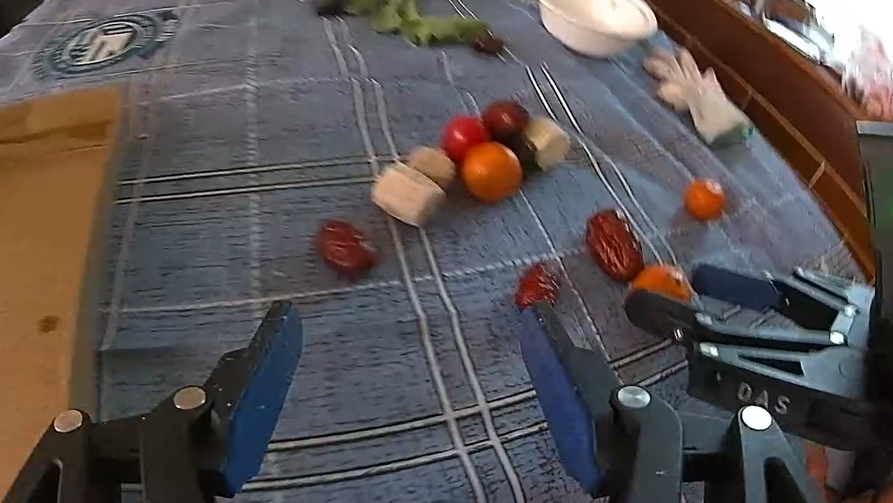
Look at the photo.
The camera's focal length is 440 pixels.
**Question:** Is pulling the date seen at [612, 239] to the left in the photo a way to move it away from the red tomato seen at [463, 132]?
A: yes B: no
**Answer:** B

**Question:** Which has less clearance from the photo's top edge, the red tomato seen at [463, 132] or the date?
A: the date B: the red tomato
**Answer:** B

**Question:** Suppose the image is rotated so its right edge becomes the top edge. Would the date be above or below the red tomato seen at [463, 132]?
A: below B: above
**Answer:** B

